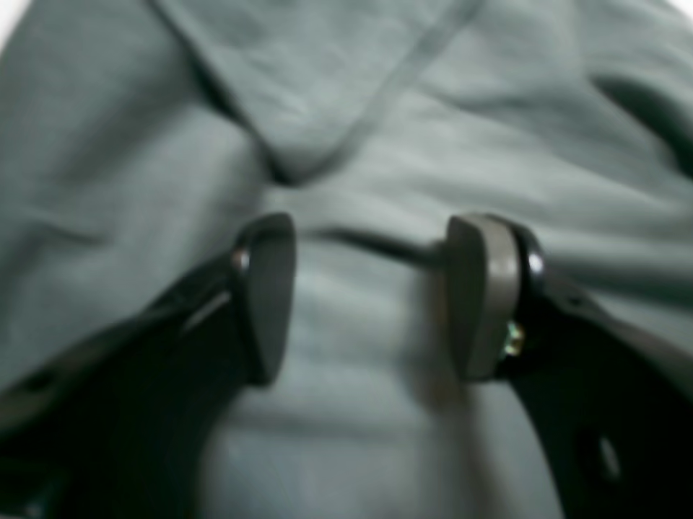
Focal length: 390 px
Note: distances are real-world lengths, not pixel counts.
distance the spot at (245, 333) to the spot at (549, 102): 0.138 m
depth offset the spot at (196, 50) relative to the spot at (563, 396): 0.064 m
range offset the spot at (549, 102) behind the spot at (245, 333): 0.056 m
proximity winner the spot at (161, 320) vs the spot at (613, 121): the spot at (161, 320)
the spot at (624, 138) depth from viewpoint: 0.144 m
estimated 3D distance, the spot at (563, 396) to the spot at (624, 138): 0.121 m
